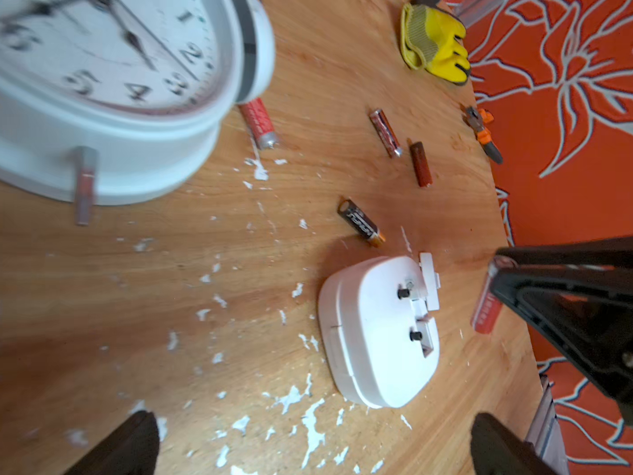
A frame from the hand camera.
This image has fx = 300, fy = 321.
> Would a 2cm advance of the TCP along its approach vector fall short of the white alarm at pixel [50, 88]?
Yes.
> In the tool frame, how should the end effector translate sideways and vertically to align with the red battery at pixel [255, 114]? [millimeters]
Left 41mm, up 79mm.
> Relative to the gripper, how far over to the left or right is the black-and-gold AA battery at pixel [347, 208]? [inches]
Right 0.8in.
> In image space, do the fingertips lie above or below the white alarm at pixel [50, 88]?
Below.
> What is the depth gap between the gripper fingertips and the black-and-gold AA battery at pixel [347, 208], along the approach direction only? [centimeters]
16.2cm.
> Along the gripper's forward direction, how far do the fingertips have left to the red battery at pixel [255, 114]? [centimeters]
14.1cm.
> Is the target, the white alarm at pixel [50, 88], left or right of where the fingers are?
Left.
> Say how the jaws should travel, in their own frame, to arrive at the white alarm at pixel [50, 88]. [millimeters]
Left 76mm, up 90mm, forward 32mm.
